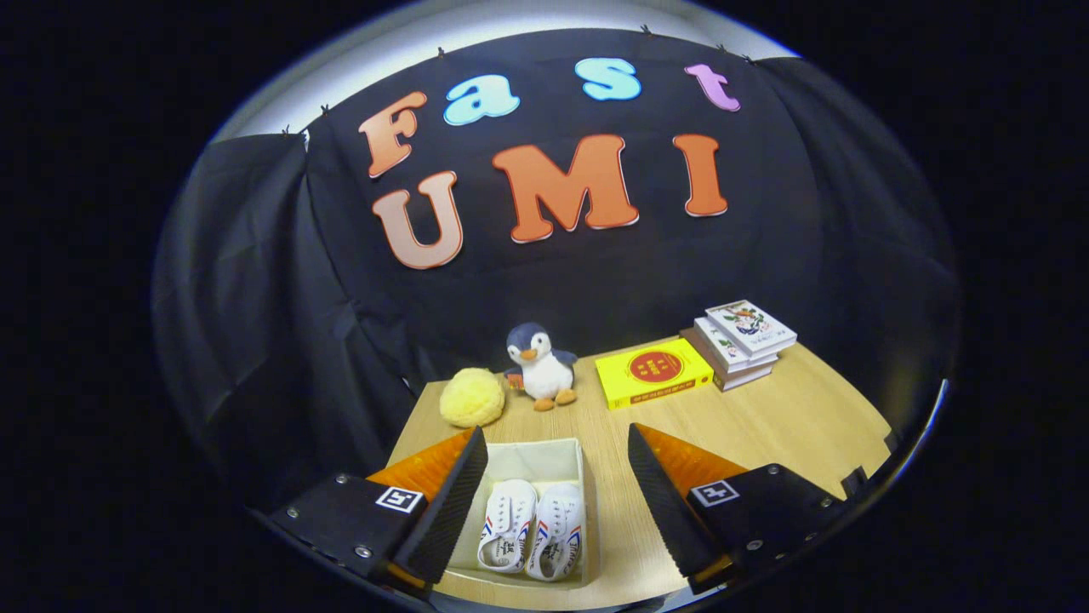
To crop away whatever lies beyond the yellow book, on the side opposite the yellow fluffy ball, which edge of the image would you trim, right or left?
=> right
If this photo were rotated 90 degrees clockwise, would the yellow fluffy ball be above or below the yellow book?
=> above
